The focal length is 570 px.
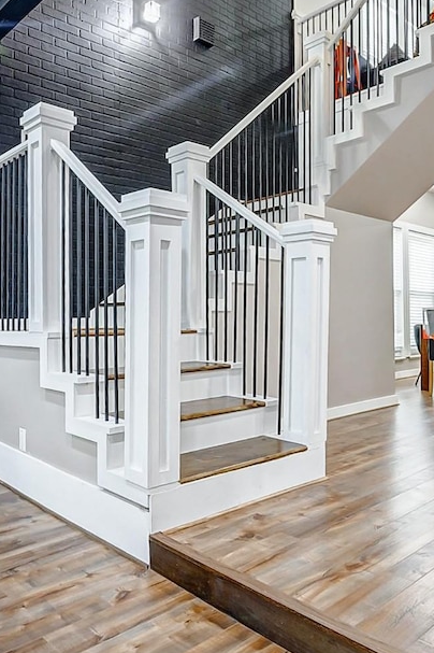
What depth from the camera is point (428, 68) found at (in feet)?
13.5

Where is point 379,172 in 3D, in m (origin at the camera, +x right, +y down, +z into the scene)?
(1.37, -1.30, 4.78)

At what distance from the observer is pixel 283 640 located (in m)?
1.76

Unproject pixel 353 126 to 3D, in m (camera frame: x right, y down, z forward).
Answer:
(1.10, -1.61, 4.54)

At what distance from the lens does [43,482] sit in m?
2.92

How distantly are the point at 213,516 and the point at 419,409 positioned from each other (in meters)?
3.53

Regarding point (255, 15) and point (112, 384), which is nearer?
point (112, 384)

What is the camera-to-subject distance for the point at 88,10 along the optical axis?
172 inches

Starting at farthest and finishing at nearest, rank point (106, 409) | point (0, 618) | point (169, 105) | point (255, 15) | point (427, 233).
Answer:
point (427, 233) → point (255, 15) → point (169, 105) → point (106, 409) → point (0, 618)

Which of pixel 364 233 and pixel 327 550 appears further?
pixel 364 233

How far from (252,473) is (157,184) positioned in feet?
9.75

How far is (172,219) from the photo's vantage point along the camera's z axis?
7.19ft

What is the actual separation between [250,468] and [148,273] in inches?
42.1

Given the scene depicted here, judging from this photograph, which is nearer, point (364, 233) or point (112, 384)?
point (112, 384)

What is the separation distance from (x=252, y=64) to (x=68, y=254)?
13.1ft

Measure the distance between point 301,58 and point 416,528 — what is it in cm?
553

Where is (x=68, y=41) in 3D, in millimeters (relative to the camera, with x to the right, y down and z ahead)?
(-1140, -2180, 4241)

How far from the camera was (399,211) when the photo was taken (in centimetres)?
554

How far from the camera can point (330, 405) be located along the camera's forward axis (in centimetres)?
497

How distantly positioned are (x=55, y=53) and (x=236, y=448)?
3.22 meters

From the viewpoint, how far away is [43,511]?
2.86 metres

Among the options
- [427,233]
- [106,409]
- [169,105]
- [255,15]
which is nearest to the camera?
[106,409]

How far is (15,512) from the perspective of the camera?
9.33 ft
